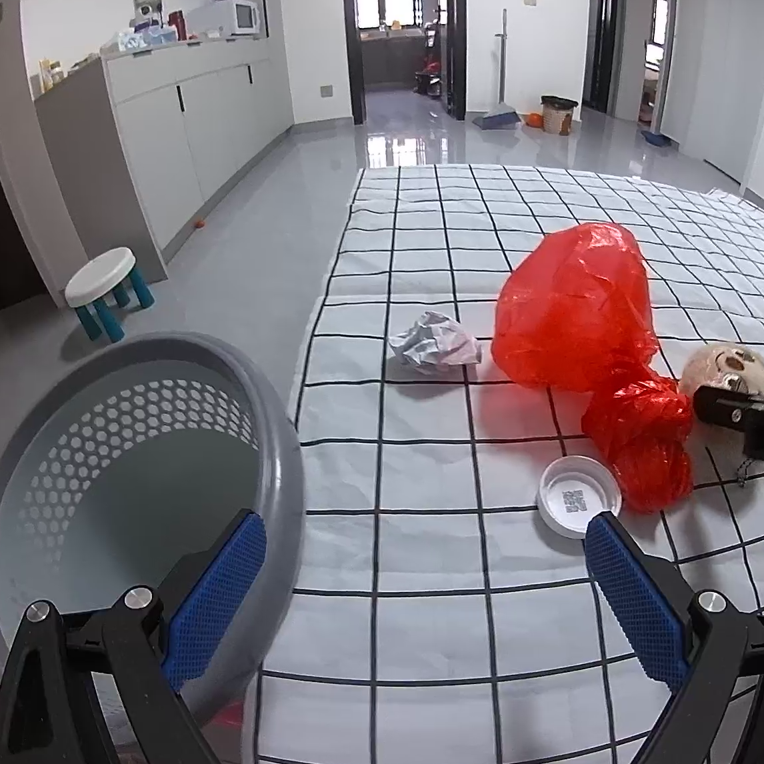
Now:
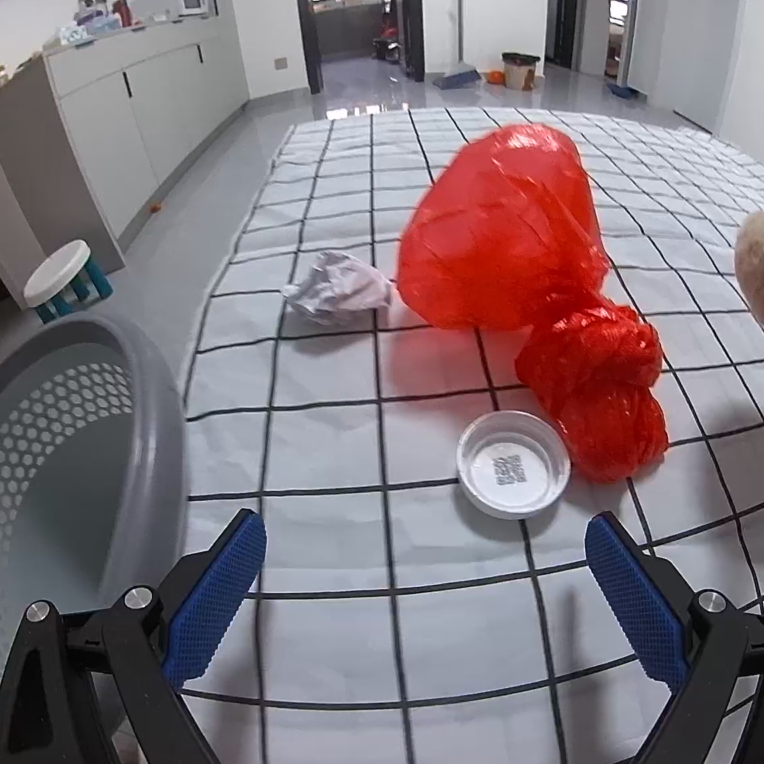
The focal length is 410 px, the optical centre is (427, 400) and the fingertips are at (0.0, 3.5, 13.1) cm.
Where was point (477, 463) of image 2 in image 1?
[551, 494]
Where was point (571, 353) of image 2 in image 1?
[627, 414]
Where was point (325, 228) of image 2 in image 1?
[411, 282]
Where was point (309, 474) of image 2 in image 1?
[417, 497]
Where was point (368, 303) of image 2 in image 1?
[464, 360]
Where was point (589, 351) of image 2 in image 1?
[640, 414]
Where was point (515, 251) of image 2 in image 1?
[590, 334]
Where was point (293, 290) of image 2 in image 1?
[400, 341]
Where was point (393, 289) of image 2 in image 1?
[484, 349]
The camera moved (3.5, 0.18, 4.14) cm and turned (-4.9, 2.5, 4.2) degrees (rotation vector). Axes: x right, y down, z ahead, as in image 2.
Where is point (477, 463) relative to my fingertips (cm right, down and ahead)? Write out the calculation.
Match in image 1: (551, 494)
Lens distortion: too large to triangulate
Estimated depth ≈ 15.2 cm
Right of the camera = (x − centre x) × depth ÷ focal length = (477 − 427) × 15.2 ÷ 410 = 1.9 cm
Down from the camera = (y − centre y) × depth ÷ focal length = (463 − 400) × 15.2 ÷ 410 = 2.3 cm
From the fingertips = (right, down, depth) − fingertips = (1.9, 2.3, 15.2) − (0.0, 3.5, 13.1) = (1.9, -1.2, 2.1) cm
Between the fingers? no
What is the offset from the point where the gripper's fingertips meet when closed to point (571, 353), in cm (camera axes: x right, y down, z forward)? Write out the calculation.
Match in image 1: (627, 414)
Lens distortion: too large to triangulate
Estimated depth ≈ 14.1 cm
Right of the camera ≈ 5.2 cm
Down from the camera ≈ -1.7 cm
From the fingertips = (right, down, depth) − fingertips = (5.2, -1.7, 14.1) − (0.0, 3.5, 13.1) = (5.2, -5.2, 1.0) cm
Between the fingers? no
